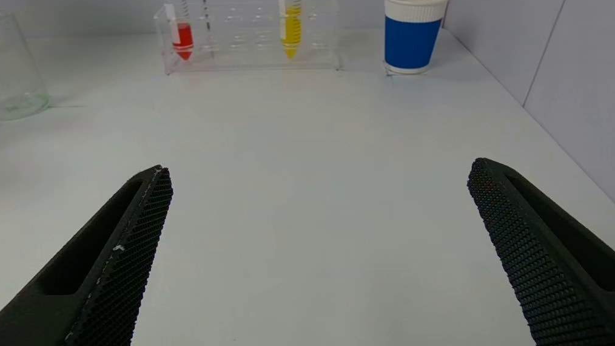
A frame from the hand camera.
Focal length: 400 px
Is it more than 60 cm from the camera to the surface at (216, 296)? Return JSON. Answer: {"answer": false}
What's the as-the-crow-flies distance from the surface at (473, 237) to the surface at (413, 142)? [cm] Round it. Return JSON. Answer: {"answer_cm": 13}
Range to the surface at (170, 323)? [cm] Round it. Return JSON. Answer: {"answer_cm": 23}
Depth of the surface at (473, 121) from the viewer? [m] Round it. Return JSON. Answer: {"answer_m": 0.43}
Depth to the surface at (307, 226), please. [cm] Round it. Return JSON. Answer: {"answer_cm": 30}
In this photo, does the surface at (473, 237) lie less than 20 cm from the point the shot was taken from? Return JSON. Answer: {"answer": false}
